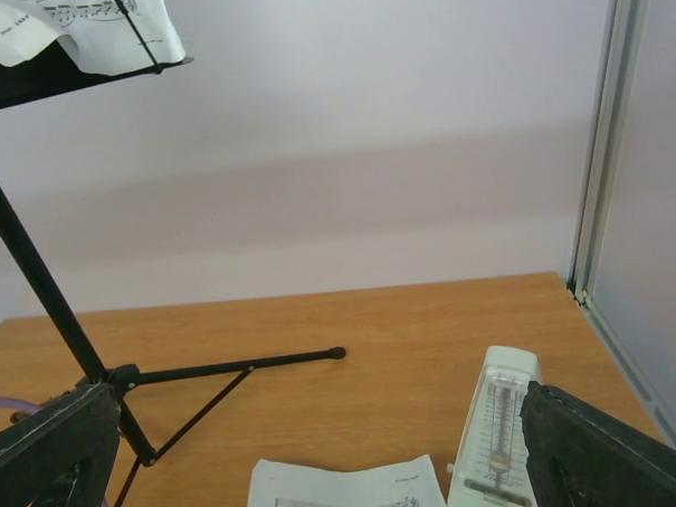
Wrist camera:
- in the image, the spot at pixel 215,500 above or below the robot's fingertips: below
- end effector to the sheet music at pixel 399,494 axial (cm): 23.4
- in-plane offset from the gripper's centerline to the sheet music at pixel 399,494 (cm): 8.6 to the right, then 35.8 down
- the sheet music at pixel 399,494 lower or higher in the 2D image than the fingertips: lower
